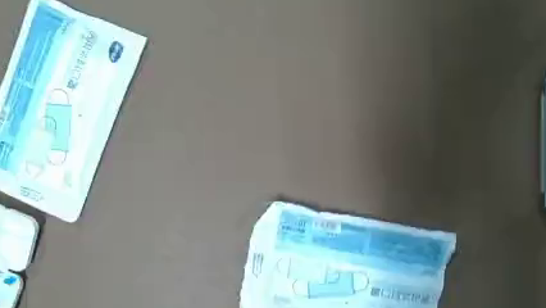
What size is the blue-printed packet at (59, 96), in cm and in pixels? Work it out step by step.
Actual span ~ 24.0 cm
Opposite edges: (19, 200), (90, 17)
Span in pixels = sqrt((90 - 19)**2 + (200 - 17)**2) = 196 px
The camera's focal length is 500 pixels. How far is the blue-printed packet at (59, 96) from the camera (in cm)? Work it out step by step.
Distance = focal length * actual span / span in pixels = 500 * 24.0 / 196 = 61.2 cm
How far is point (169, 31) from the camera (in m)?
0.59
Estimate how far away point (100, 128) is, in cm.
60.5
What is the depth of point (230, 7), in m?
0.59
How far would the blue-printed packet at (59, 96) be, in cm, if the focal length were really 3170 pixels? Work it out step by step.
Distance = focal length * actual span / span in pixels = 3170 * 24.0 / 196 = 388.2 cm
